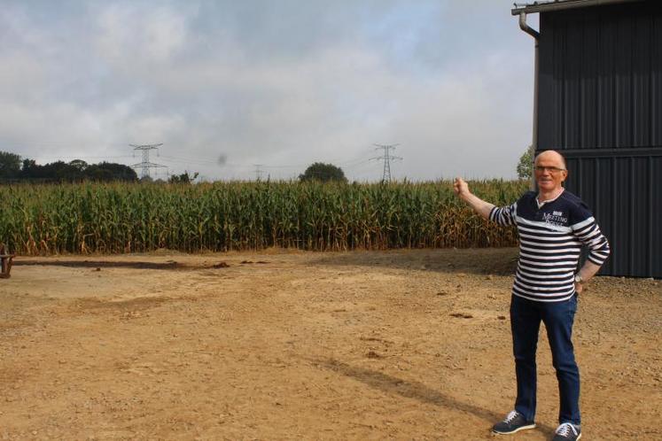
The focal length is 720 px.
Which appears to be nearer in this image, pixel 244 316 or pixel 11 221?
pixel 244 316

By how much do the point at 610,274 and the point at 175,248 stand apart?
12.3 meters

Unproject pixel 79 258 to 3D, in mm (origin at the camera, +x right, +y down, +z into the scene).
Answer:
(-6603, 988, 18891)

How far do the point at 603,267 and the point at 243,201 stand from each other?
11.4 metres

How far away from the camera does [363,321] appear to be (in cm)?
874

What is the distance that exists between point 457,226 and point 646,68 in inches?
359

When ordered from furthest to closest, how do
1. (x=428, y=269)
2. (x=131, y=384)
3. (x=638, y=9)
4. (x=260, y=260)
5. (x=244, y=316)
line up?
(x=260, y=260) → (x=428, y=269) → (x=638, y=9) → (x=244, y=316) → (x=131, y=384)

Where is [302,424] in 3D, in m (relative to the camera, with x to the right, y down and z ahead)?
(-0.20, 1.44, 5.08)

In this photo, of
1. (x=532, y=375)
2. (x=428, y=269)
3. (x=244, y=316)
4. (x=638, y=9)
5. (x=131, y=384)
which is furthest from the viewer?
(x=428, y=269)

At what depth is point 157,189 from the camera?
2175 centimetres

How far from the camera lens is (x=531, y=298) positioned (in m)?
4.67

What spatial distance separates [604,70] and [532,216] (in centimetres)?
819

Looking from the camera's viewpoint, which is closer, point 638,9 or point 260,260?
point 638,9

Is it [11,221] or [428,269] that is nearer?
[428,269]

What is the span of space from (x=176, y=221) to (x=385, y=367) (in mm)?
14414

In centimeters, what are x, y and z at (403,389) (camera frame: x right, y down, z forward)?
(60, 139, 595)

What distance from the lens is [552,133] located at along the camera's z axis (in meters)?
12.1

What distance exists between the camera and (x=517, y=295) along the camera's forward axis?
480 centimetres

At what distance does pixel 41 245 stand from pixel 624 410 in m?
17.8

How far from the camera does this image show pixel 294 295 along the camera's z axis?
10.8 meters

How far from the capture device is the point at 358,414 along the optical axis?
17.4 feet

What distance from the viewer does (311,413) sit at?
531 centimetres

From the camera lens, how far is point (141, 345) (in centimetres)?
750
